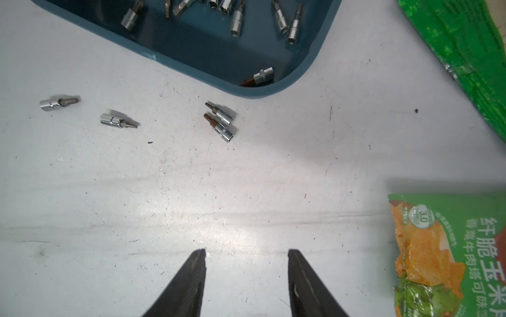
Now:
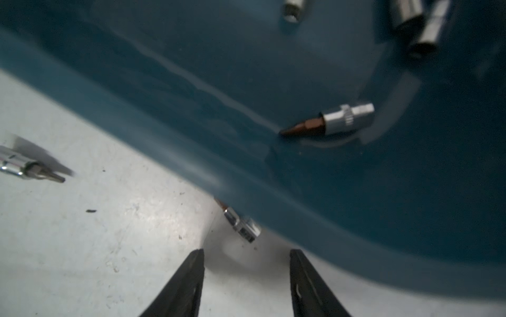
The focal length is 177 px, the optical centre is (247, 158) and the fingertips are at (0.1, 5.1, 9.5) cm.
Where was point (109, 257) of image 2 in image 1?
[161, 166]
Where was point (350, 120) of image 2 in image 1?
[264, 76]
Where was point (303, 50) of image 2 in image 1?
[243, 48]
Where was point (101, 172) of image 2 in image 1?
[154, 121]
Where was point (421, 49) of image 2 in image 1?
[291, 40]
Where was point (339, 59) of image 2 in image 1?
[260, 50]
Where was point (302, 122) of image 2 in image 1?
[245, 80]
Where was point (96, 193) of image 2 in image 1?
[152, 133]
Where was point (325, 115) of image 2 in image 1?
[253, 75]
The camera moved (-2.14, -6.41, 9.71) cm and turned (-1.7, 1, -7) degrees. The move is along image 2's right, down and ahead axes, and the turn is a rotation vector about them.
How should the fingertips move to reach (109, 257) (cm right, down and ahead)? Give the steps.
Same point in image 1: (161, 166)
Lens distortion: small
With the camera's turn undone = (161, 166) rotated by (1.7, -1, 7) degrees = (157, 150)
Parallax in y = 150 - 257 = -107 px
Pixels from centre = 150 - 158 = -8 px
Depth = (focal length * move down - pixels from centre * move ahead) / parallax = (177 * (-6.41) - (-8) * 9.71) / (-107) = (-1134.57 - (-77.68)) / (-107) = -1056.89 / (-107) = 9.9 cm
Right of the camera: about -7.8 cm
Down from the camera: about 5.1 cm
From the fingertips = (right, down, depth) - fingertips = (-7.8, 5.1, 9.9) - (0.1, 5.1, 9.5) = (-7.9, 0.0, 0.4) cm
Between the fingers? no
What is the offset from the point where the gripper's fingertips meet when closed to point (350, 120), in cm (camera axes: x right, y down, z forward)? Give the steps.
Same point in image 1: (264, 76)
Lens distortion: small
With the camera's turn undone = (264, 76) rotated by (1.7, -1, 7) degrees = (271, 72)
Parallax in x = 271 - 350 = -79 px
Pixels from centre = 271 - 247 = 24 px
Depth = (focal length * move right - pixels from centre * move ahead) / parallax = (177 * (-2.14) - 24 * 9.71) / (-79) = (-378.78 - 233.04) / (-79) = -611.82 / (-79) = 7.7 cm
Right of the camera = (x - centre x) * depth / focal length = (350 - 247) * 7.7 / 177 = 4.5 cm
Down from the camera = (y - centre y) * depth / focal length = (120 - 158) * 7.7 / 177 = -1.7 cm
From the fingertips = (right, down, depth) - fingertips = (4.5, -1.7, 7.7) - (0.1, 5.1, 9.5) = (4.4, -6.8, -1.8) cm
Between the fingers? no
